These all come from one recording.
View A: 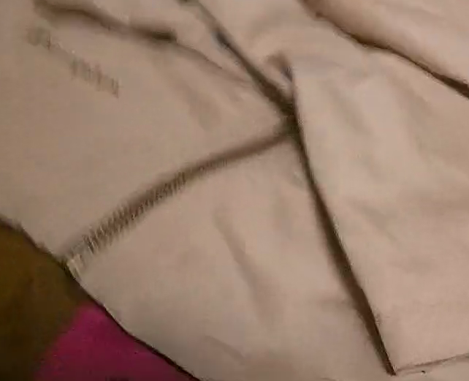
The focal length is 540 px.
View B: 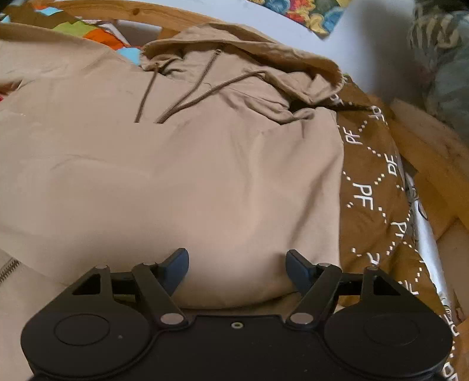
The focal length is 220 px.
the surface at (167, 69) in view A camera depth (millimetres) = 283
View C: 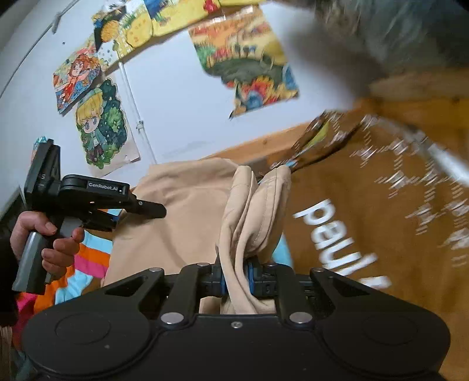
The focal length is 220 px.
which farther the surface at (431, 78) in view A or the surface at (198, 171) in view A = surface at (431, 78) in view A
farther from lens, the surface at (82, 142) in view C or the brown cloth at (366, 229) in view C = surface at (82, 142) in view C
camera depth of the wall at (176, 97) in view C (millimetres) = 660
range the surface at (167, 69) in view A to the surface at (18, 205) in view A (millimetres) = 123
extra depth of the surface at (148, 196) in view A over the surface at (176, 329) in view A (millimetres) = 34
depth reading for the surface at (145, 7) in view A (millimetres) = 341
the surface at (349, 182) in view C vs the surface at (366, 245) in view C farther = surface at (349, 182) in view C
